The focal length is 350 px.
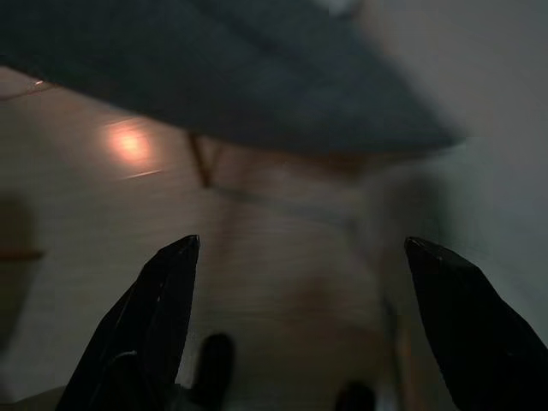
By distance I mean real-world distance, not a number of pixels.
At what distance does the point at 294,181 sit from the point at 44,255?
0.67 m

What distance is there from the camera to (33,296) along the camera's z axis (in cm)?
86.2

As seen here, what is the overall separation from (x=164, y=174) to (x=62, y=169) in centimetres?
31.2

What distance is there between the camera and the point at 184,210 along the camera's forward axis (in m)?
0.83

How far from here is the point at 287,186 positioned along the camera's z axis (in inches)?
32.74

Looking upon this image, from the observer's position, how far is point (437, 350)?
9.2cm

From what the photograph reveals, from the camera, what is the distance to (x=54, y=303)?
0.85 metres

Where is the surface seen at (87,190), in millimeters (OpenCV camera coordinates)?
(-484, -27, 899)

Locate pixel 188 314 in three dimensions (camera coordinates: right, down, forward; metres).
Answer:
(-0.025, 0.033, 0.101)

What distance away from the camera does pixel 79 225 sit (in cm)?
87.8

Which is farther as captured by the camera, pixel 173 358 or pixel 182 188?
pixel 182 188

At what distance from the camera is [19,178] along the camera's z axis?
3.167 ft

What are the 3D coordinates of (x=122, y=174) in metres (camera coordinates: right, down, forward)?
(-0.390, -0.069, 0.890)

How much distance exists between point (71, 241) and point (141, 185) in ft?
0.74

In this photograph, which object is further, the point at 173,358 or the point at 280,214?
the point at 280,214

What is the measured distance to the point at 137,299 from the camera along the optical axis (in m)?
0.08

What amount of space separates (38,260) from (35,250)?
0.100 ft

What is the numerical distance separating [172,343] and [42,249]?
38.81 inches

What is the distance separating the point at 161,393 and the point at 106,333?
18 millimetres

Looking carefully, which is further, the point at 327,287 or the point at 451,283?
the point at 327,287

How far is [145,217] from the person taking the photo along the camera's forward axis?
83.8 cm
